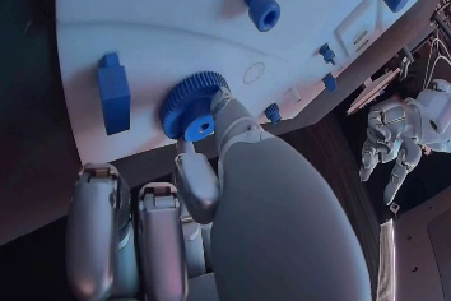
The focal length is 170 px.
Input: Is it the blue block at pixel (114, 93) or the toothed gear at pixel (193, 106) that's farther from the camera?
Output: the toothed gear
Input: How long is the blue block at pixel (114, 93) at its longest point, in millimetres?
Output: about 31 millimetres
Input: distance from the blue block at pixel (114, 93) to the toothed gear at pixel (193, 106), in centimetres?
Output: about 6.7 centimetres
